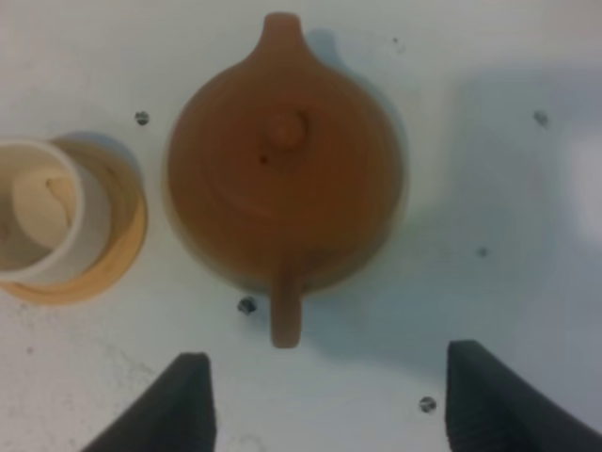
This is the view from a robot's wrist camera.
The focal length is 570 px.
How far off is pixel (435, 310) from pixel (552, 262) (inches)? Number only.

2.3

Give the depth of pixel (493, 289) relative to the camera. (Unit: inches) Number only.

10.1

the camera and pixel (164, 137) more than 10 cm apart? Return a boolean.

True

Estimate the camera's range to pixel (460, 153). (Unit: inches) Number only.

10.5

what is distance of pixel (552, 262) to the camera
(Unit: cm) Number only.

26.0

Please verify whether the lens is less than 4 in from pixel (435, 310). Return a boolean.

False

